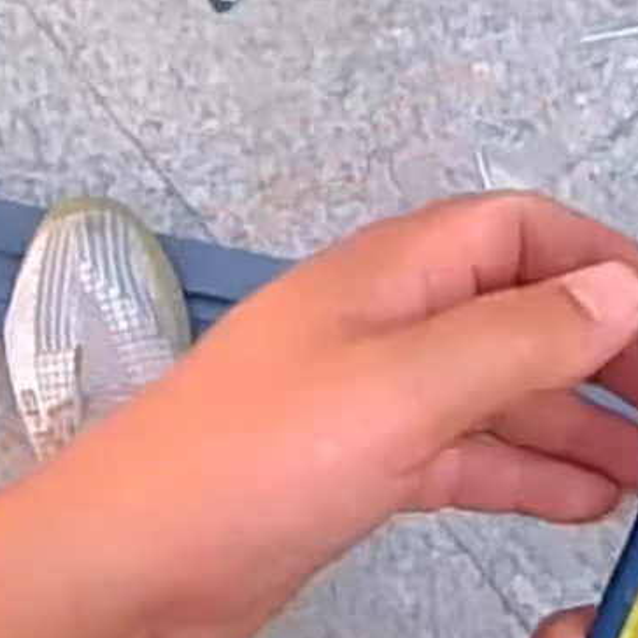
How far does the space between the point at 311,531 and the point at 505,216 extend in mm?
102

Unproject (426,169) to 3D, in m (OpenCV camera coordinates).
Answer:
(0.069, -0.096, 0.912)

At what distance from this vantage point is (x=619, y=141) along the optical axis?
0.910 m

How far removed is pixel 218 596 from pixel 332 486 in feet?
0.116

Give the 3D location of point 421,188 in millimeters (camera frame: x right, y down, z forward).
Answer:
(66, -84, 912)

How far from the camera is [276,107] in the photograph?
927 millimetres

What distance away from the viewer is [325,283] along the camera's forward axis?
1.033 feet

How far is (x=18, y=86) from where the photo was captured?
0.940 meters

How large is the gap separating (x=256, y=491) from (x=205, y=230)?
0.641m

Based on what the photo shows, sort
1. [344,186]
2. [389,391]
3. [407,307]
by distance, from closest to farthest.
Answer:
[389,391]
[407,307]
[344,186]

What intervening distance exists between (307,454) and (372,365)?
0.023 metres

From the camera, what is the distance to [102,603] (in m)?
0.285

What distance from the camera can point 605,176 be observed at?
0.908 m

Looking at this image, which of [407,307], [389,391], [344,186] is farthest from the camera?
[344,186]

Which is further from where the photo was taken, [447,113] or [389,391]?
[447,113]

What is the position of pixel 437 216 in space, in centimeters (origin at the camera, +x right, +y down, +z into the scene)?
(2.8, -2.4, 33.6)

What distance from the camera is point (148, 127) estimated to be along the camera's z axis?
930 millimetres

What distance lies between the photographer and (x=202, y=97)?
3.051 feet

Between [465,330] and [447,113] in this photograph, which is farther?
[447,113]

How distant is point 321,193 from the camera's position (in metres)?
0.915

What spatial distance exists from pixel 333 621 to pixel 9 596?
0.604 m

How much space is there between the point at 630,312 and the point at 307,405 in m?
0.078

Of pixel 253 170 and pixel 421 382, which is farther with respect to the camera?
pixel 253 170
